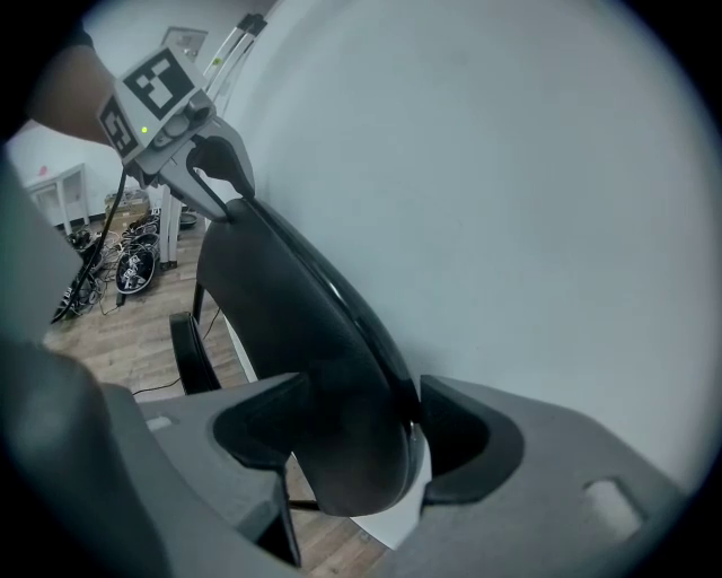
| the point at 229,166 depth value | 5.9 inches. |
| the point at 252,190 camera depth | 6.6 inches. |
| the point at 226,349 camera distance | 31.3 inches. |
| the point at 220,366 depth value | 29.3 inches. |
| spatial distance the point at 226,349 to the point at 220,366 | 4.1 inches. |
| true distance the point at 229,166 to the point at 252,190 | 1.8 inches. |
